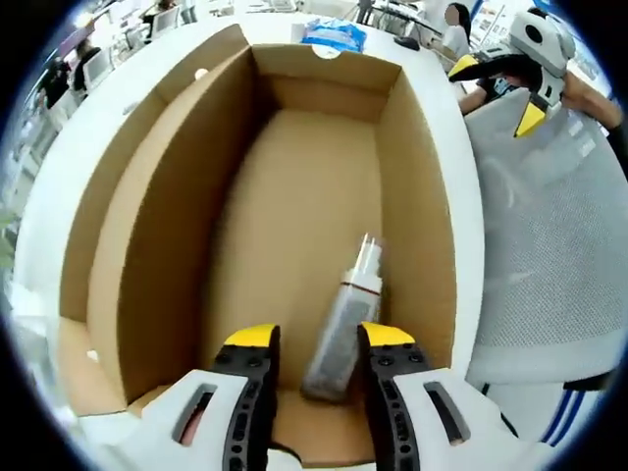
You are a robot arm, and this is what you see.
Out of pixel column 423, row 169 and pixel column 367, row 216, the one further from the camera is pixel column 367, row 216.
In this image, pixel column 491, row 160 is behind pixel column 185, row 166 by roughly 5 inches.
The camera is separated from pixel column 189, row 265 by 5 inches.
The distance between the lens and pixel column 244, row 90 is 6 inches.
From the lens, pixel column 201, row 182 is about 5 inches away.
